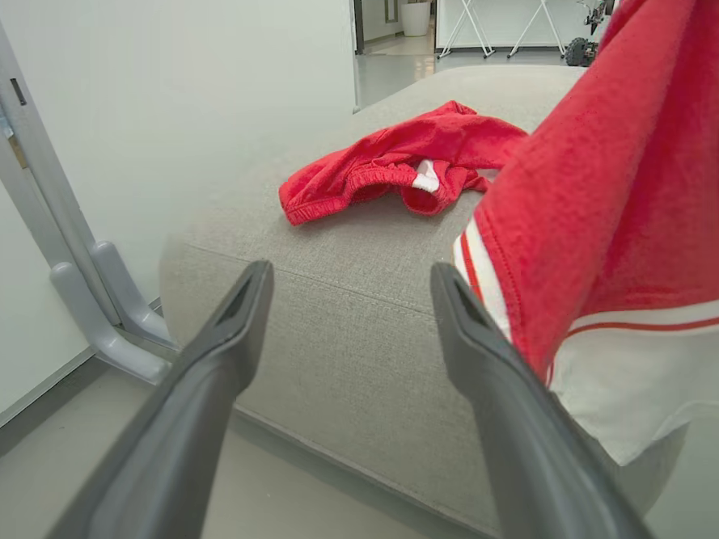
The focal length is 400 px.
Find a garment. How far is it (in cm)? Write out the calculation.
Pixel: (420, 157)
Edge pixels: (289, 221), (515, 127)
Size in the image = √((515 - 289)² + (221 - 127)²) = 245 px
True size ≈ 25.3 cm
Depth = focal length · true size / size in the image = 400 · 25.3 / 245 = 41.3 cm
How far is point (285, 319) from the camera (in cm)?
36.9
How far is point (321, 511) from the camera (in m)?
0.490
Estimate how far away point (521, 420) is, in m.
0.067
